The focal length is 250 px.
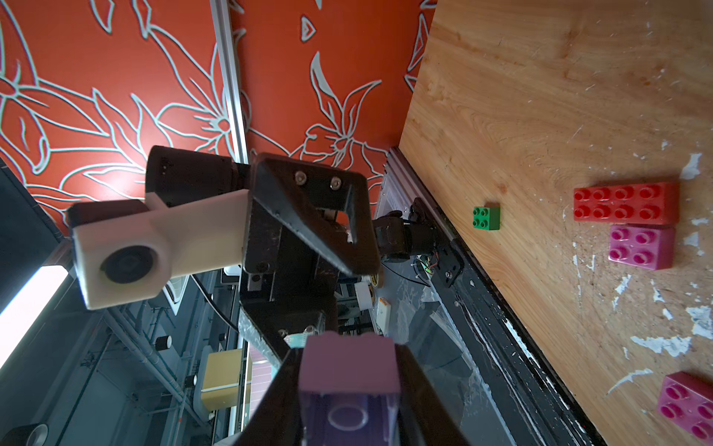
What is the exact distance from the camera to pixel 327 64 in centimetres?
59.0

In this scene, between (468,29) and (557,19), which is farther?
(468,29)

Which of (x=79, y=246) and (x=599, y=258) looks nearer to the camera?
(x=79, y=246)

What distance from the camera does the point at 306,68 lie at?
1.927ft

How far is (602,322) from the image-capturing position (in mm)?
256

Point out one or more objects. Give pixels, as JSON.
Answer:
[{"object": "lilac brick", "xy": [349, 371]}]

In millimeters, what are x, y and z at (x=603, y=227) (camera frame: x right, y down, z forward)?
(258, 10, 252)

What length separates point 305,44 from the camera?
0.559 meters

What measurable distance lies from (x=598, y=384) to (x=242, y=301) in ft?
1.193

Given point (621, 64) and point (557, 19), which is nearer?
point (621, 64)

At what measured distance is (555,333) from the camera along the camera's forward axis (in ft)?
0.985

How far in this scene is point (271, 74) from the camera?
1.911 feet

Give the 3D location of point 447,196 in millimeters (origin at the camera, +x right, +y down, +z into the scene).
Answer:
(196, -39, 497)

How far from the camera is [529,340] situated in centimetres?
33.7

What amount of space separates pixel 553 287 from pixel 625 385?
0.097 m

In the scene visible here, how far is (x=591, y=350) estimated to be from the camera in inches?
10.44

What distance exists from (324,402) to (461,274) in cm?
44.9

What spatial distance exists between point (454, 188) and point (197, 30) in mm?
591
